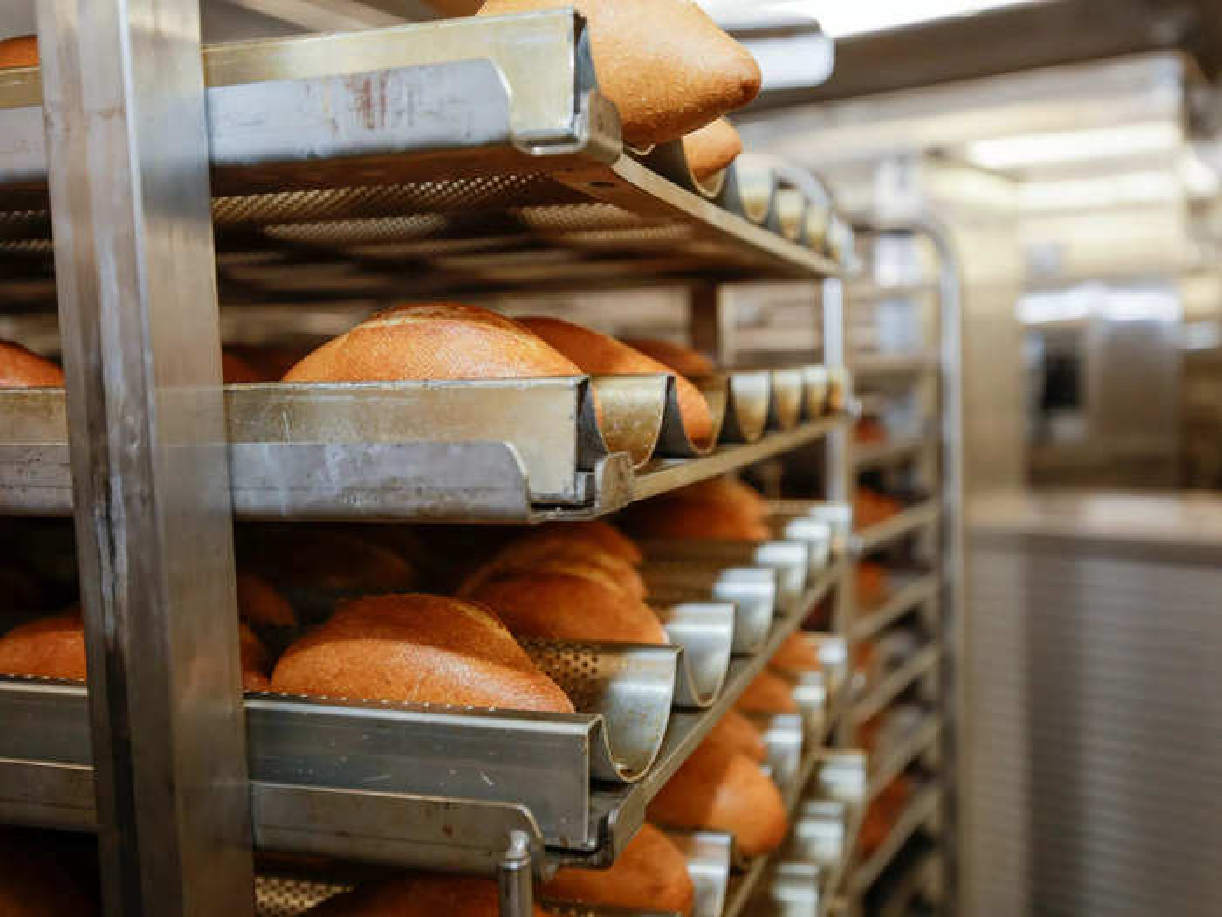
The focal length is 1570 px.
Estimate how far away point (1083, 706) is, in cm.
298.0
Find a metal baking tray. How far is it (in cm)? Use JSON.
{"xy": [896, 601], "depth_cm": 279.4}
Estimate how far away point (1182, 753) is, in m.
2.848
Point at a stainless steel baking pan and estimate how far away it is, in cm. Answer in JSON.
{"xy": [721, 589], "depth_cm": 183.0}
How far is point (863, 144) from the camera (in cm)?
365.5
